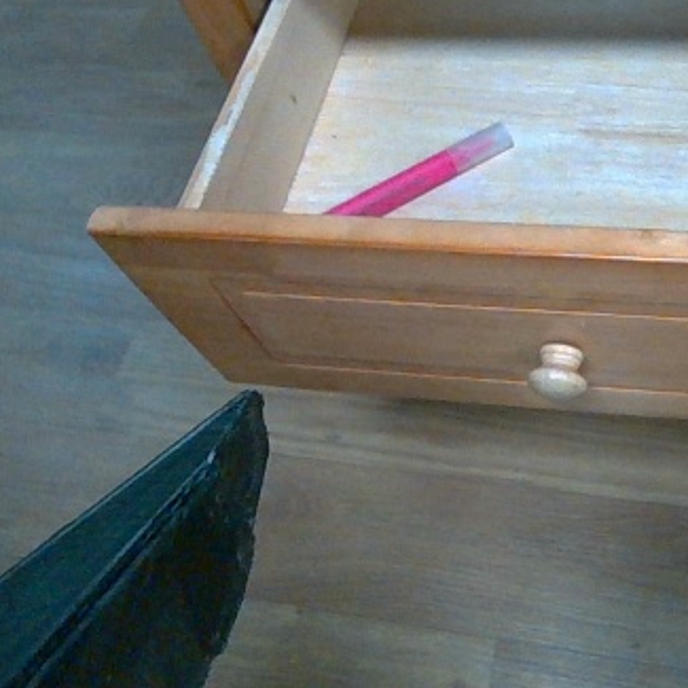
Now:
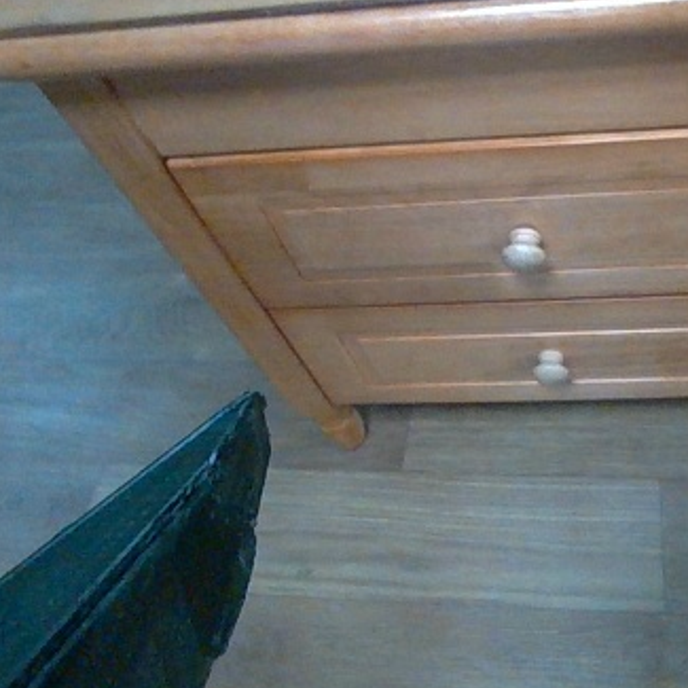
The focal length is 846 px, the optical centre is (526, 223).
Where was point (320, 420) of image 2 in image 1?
hidden
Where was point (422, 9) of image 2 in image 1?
out of view
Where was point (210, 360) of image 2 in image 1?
hidden
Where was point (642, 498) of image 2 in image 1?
hidden
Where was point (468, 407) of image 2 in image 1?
hidden
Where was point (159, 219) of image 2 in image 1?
[213, 29]
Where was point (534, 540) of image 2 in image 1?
[568, 427]
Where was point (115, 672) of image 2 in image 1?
on the gripper
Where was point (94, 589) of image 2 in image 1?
on the gripper
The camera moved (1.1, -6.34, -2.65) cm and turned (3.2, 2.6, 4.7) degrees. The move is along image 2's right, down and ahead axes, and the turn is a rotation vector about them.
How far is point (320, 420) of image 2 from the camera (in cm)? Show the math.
Same point in image 1: hidden, so can't triangulate
Depth ≈ 71.3 cm
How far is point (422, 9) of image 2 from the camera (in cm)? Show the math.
Same point in image 1: out of view, so can't triangulate
Depth ≈ 35.6 cm
